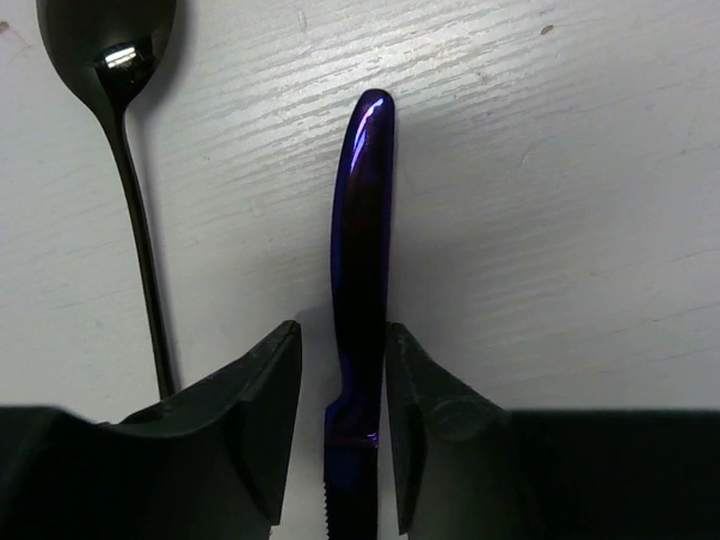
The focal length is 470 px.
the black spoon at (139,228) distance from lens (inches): 5.6
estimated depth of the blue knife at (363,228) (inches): 5.3
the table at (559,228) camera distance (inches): 5.3
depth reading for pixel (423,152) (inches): 5.2
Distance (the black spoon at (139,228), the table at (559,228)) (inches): 4.9
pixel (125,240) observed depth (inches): 5.9
